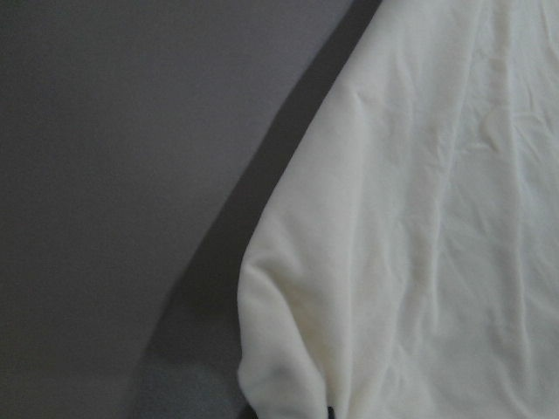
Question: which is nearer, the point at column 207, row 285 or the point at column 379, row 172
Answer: The point at column 207, row 285

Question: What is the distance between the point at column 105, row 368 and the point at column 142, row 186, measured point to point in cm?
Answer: 6.9 cm

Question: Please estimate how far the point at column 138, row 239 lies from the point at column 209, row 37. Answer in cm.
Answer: 8.6 cm

